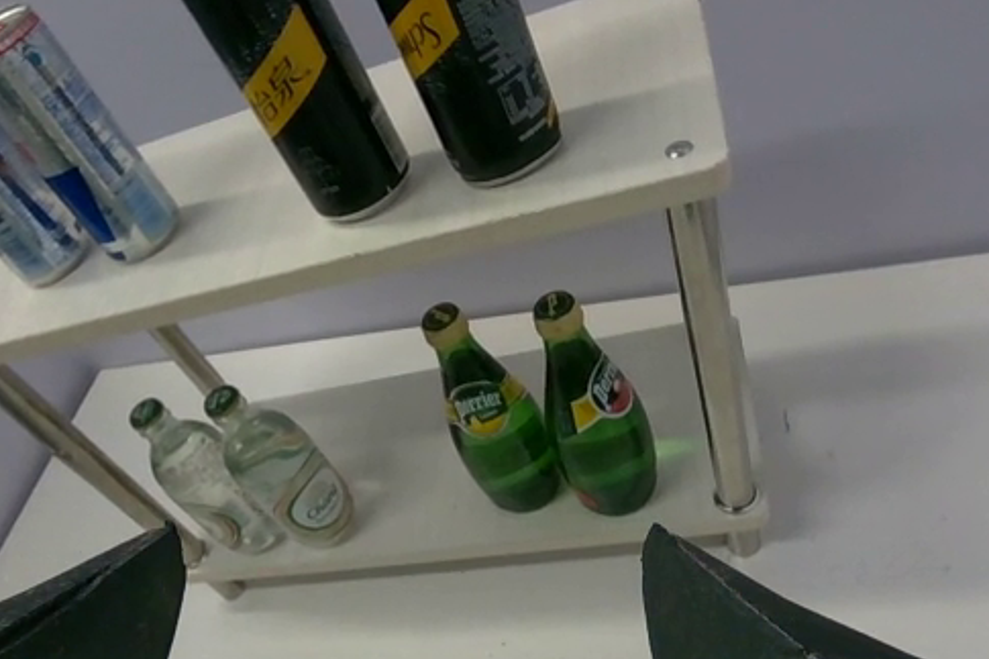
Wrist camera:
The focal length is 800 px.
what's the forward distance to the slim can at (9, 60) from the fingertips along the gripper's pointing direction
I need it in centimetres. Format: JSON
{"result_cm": 31.2}
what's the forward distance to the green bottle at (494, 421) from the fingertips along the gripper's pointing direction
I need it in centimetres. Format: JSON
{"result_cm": 27.7}
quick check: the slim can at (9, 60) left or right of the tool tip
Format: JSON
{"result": "left"}
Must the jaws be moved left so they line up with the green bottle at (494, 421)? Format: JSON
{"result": false}
